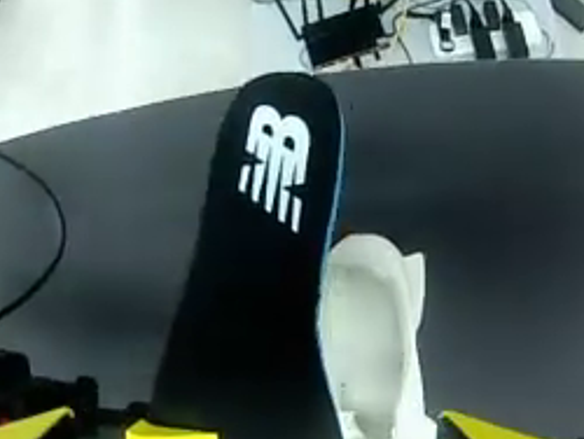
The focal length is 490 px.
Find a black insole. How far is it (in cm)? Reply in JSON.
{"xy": [241, 374], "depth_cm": 20.3}
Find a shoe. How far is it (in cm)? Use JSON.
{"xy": [374, 283], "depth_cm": 37.1}
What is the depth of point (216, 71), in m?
1.399
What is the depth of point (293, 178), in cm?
21.4
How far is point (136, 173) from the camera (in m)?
0.568
